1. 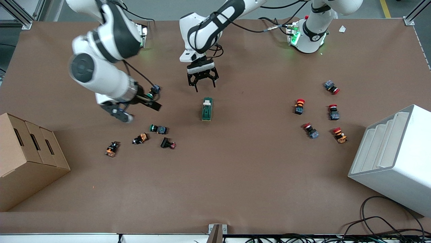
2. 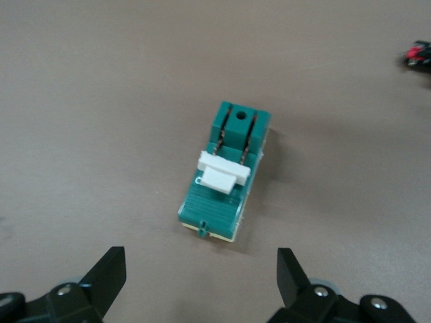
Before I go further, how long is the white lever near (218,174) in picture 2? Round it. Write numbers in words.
Four centimetres

